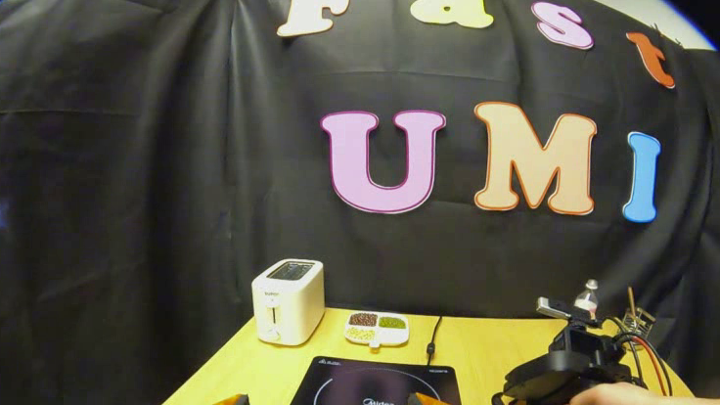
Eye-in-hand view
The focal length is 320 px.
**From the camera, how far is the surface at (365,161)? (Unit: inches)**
30.5 inches

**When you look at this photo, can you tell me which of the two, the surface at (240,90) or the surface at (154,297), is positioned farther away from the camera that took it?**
The surface at (240,90)

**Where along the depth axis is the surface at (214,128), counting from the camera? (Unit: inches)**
31.0 inches

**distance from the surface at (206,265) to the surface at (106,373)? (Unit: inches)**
17.1 inches

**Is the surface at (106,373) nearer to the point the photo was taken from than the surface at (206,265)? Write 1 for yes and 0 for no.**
1

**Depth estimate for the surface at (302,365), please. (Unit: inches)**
20.9 inches

